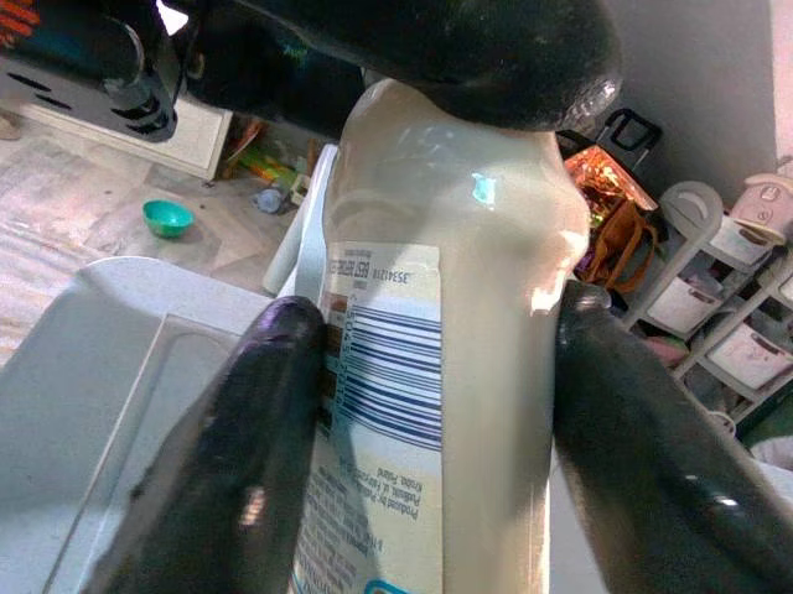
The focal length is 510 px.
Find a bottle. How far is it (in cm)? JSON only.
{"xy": [459, 219], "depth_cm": 6.7}
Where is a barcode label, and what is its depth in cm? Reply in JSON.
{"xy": [389, 386], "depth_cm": 7.6}
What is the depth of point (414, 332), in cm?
7.4
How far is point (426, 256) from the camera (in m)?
0.07
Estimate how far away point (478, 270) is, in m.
0.07
